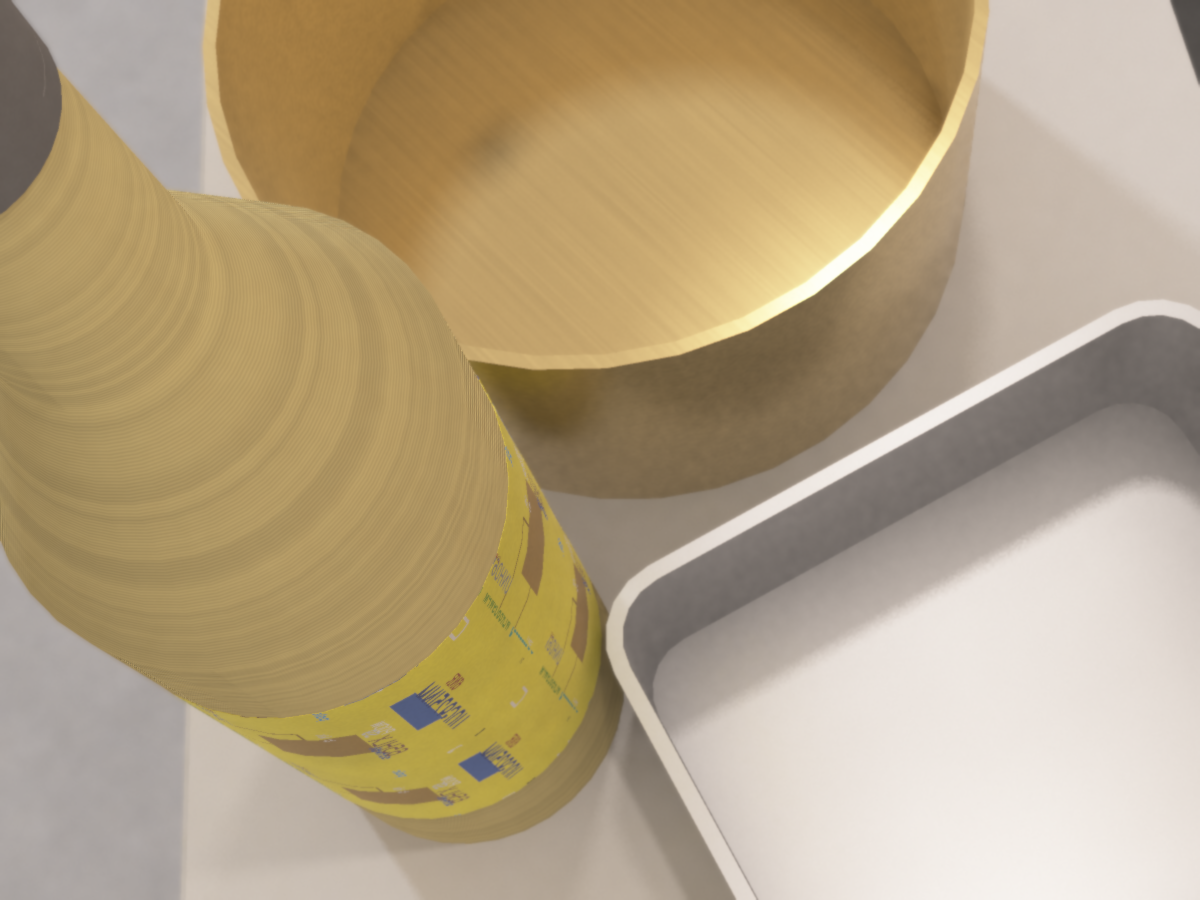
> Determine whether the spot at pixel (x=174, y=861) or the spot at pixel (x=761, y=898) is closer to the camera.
the spot at pixel (x=761, y=898)
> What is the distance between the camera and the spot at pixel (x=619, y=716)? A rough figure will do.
470 millimetres
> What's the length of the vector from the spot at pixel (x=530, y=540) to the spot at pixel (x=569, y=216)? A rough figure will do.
176 millimetres
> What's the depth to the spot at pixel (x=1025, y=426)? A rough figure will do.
457 millimetres
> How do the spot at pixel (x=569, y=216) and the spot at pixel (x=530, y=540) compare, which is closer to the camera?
the spot at pixel (x=530, y=540)
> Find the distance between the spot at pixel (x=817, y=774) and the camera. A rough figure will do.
457 millimetres
